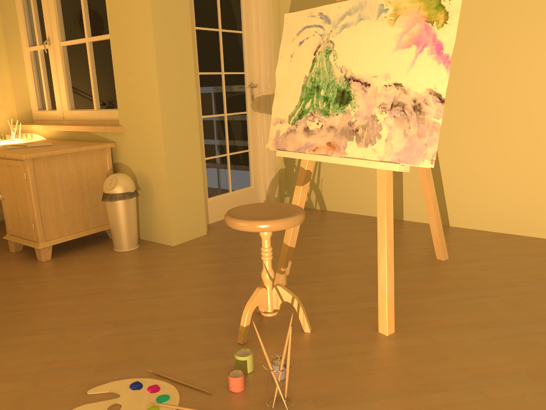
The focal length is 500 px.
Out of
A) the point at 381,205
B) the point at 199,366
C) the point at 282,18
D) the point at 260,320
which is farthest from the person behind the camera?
the point at 282,18

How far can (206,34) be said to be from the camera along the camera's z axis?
3.85 m

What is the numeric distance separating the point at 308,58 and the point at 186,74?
1.25 meters

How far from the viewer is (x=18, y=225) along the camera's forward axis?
11.2 ft

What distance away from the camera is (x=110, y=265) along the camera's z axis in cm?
320

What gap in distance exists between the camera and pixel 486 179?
11.5ft

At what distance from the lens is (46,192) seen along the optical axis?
3309mm

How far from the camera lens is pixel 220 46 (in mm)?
3990

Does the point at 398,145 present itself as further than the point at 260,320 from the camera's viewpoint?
No

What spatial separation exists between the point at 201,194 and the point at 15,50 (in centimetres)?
228

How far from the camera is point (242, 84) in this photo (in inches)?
167

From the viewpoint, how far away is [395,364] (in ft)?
6.33

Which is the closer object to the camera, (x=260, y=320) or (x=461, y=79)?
(x=260, y=320)

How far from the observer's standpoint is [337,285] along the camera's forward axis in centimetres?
272

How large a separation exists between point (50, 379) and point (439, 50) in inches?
77.3

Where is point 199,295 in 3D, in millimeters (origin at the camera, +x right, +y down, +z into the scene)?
(-392, 484, 2660)

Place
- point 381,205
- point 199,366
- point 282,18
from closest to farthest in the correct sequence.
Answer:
point 199,366 → point 381,205 → point 282,18

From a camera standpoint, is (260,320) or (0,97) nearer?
(260,320)

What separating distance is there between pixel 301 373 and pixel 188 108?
2.21 m

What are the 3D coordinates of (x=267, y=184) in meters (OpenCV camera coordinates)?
(-0.05, -0.19, 4.57)

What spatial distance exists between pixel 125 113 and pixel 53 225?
3.00ft

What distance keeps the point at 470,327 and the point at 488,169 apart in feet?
5.35

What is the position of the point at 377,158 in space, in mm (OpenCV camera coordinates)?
(442, -196, 2117)
